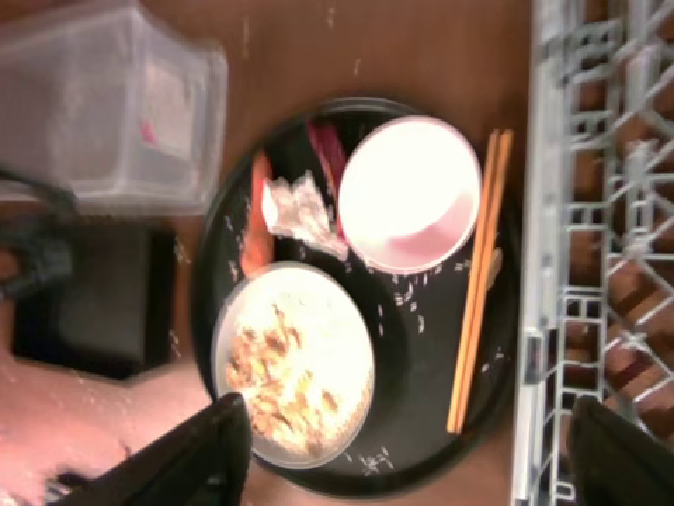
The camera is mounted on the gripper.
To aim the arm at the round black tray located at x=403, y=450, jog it 0.0 in right and 9.7 in down.
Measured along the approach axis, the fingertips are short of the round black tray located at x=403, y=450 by 8.4 in.
